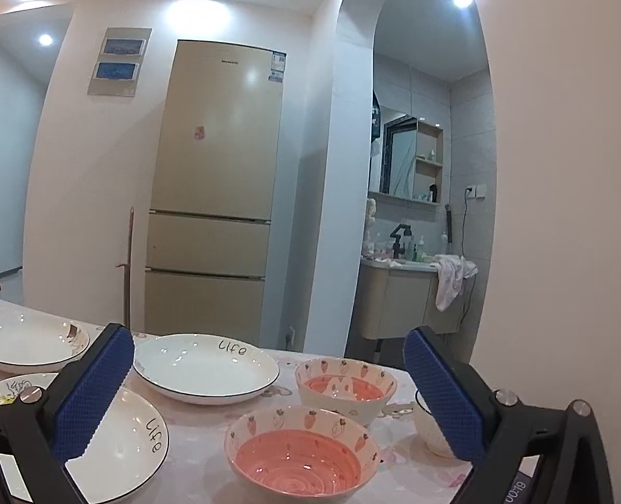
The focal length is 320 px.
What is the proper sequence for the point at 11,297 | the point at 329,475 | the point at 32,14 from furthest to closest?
the point at 11,297
the point at 32,14
the point at 329,475

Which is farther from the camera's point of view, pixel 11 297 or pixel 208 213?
pixel 11 297

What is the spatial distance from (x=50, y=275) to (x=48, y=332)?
4.953 feet

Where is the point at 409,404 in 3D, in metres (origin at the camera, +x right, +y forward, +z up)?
(0.147, 0.410, -0.218)

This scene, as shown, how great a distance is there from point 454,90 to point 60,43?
3.422 m

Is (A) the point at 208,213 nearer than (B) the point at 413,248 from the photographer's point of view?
Yes

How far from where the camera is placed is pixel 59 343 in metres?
0.380

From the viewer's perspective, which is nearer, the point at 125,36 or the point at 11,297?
the point at 125,36

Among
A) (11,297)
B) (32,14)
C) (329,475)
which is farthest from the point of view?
(11,297)

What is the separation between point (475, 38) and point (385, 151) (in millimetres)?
1074

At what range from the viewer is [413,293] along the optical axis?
172.1 centimetres

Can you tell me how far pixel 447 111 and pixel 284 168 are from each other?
148.8cm

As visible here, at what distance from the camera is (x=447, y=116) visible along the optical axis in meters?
2.269

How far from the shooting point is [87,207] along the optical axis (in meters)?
1.498

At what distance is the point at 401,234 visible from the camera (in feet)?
6.701

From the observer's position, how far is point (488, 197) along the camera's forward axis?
1937 mm

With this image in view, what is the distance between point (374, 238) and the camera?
2090 mm

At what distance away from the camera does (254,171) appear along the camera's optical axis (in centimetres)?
131.8

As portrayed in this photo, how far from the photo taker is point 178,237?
4.079ft

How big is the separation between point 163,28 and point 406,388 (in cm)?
221.4

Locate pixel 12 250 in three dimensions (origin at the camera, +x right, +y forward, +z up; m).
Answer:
(-3.408, 2.530, -0.042)

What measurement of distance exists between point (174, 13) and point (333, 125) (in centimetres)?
134.0

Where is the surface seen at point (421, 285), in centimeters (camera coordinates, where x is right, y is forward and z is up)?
(62.5, 172.9, -19.2)
